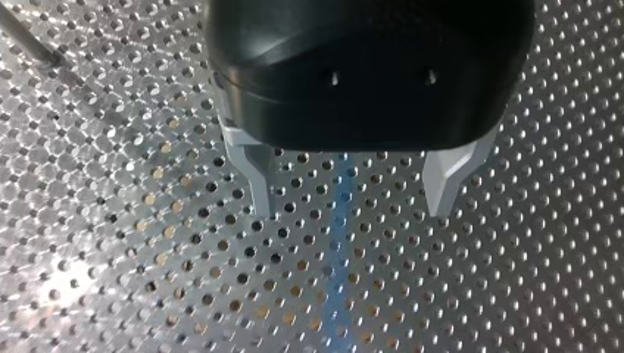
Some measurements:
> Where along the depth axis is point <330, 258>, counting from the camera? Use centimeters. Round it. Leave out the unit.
34
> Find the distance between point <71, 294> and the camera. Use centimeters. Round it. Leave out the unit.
31
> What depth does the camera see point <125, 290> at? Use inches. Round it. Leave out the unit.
12
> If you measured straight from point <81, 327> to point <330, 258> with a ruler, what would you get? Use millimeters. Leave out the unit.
179
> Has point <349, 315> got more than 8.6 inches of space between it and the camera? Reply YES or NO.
YES
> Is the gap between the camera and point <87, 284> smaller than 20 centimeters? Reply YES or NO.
NO
